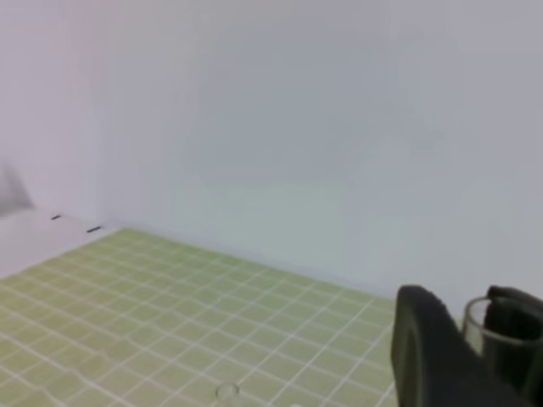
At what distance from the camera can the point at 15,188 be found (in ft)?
4.33

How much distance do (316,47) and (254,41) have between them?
0.343ft

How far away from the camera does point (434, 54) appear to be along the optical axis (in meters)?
0.60

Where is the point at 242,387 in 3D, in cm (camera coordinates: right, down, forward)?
(-2.2, 18.7, 56.9)

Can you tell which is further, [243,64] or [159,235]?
[159,235]

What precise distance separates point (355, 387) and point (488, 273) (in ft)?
0.74

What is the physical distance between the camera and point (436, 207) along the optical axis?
658 mm

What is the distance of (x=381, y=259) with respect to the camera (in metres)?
0.73

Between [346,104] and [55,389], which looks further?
[346,104]

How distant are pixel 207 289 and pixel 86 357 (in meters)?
0.21

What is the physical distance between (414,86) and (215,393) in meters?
0.42

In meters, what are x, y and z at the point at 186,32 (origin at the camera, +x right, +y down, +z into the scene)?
(-0.119, -0.289, 0.811)

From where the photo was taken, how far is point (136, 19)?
2.848 ft

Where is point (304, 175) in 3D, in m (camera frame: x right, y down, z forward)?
(0.062, -0.062, 0.765)

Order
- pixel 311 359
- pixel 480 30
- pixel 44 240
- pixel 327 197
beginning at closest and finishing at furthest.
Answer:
pixel 480 30
pixel 311 359
pixel 327 197
pixel 44 240

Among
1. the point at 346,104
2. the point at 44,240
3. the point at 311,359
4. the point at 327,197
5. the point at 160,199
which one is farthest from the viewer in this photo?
the point at 44,240

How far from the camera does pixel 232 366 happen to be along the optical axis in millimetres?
606

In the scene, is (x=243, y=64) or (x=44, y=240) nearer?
(x=243, y=64)

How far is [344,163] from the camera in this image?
0.72 meters

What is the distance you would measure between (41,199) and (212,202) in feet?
1.88

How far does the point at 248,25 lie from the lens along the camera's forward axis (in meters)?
0.74

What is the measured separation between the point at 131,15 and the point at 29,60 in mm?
359

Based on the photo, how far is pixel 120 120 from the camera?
38.75 inches
